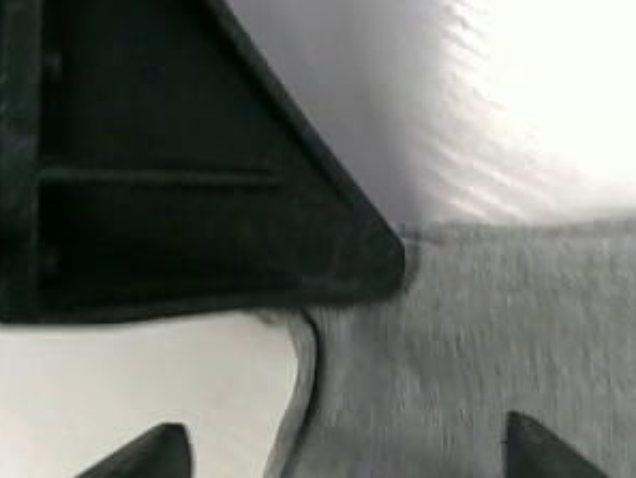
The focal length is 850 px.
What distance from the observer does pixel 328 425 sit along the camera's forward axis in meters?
0.203

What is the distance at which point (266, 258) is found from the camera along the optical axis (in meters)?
0.156

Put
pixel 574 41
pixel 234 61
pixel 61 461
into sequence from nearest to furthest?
pixel 234 61 → pixel 574 41 → pixel 61 461

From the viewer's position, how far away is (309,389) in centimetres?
20.5

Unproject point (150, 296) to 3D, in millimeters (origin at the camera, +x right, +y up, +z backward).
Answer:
(-27, -10, -139)

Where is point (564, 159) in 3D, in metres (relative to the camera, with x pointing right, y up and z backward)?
(0.051, 0.016, -0.176)

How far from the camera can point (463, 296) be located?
0.186 m

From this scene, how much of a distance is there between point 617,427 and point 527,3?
0.296ft

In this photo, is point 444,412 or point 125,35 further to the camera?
point 444,412

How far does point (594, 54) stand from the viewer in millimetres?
172

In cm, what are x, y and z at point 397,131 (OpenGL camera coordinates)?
(1.8, 2.3, -19.0)

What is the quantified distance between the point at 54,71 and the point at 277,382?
0.103 metres

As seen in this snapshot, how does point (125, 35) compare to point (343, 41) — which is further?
point (343, 41)

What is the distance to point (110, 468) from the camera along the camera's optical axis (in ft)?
0.387

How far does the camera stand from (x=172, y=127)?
143 millimetres

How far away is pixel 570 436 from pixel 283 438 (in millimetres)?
71

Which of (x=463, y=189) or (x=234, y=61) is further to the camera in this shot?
(x=463, y=189)

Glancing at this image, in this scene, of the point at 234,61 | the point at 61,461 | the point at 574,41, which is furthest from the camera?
the point at 61,461

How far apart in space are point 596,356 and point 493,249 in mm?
32

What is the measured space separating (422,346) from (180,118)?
79 millimetres

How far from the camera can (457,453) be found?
188mm

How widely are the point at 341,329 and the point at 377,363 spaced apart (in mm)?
12

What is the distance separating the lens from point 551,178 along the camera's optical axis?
0.178 m
